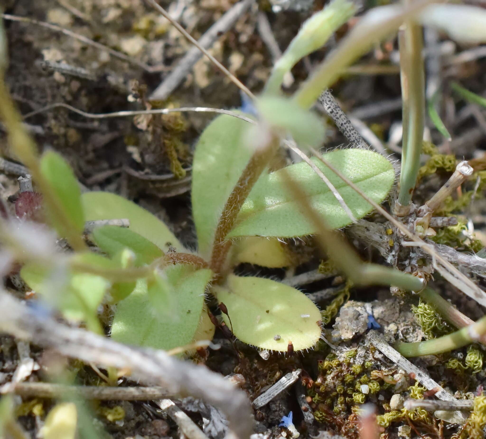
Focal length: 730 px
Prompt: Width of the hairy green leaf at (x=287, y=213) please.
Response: 0.7cm

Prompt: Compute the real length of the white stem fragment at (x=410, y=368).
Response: 1.3cm

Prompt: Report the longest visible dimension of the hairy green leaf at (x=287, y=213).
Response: 1.9cm

